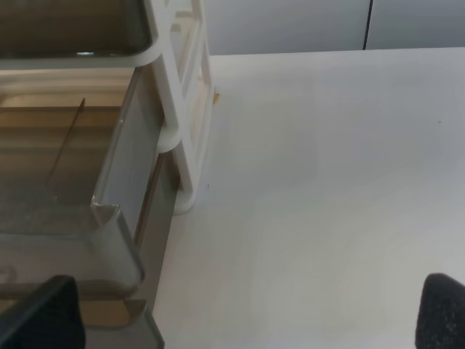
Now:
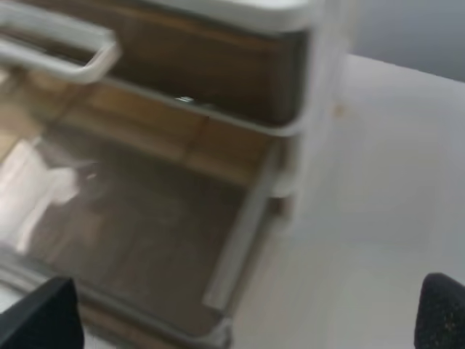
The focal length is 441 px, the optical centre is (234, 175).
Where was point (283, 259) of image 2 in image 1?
[196, 227]
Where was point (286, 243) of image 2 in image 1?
[196, 214]
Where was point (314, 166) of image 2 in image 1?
[203, 140]
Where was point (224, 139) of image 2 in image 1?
[104, 122]
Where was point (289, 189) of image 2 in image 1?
[175, 137]
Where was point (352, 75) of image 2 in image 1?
[219, 69]
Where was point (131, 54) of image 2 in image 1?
out of view
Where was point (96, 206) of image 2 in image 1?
out of view
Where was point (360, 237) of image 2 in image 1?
[262, 189]
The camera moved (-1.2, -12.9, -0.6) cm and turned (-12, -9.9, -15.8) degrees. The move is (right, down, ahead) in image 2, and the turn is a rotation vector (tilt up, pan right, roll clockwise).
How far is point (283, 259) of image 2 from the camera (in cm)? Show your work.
Same point in image 1: (196, 227)
Lens distortion: small
Without the rotation = (196, 227) rotated by (12, 9.9, 15.8) degrees = (272, 133)
Disparity in y = 133 - 259 = -126 px
Pixels from centre = 133 - 175 = -42 px
Depth = (focal length × move down - pixels from centre × move ahead) / disparity = (441 × (-12.9) - (-42) × (-0.6)) / (-126) = (-5688.9 - 25.2) / (-126) = -5714.1 / (-126) = 45.4 cm
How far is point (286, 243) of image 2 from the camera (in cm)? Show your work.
Same point in image 1: (196, 214)
Lens distortion: small
Without the rotation = (196, 214) rotated by (12, 9.9, 15.8) degrees = (275, 121)
Disparity in y = 121 - 243 = -122 px
Pixels from centre = 121 - 175 = -54 px
Depth = (focal length × move down - pixels from centre × move ahead) / disparity = (441 × (-12.9) - (-54) × (-0.6)) / (-122) = (-5688.9 - 32.4) / (-122) = -5721.3 / (-122) = 46.9 cm
